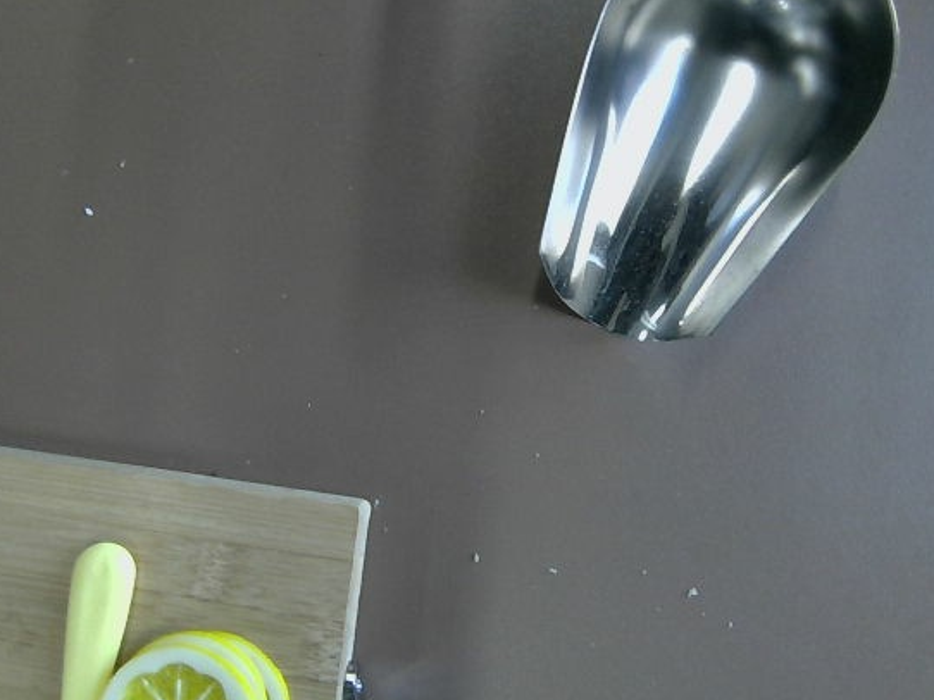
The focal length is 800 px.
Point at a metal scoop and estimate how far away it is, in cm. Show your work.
Location: (738, 69)
Opposite edges: (582, 82), (838, 168)
Span in the image = √((838 - 582)² + (168 - 82)²) = 270 px
Real span ≈ 9.2 cm
Distance from the camera = focal length × real span / span in the image = 800 × 9.2 / 270 = 27.3 cm
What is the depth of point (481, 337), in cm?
30.7
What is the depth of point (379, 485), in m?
0.31
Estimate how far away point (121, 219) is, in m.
0.32
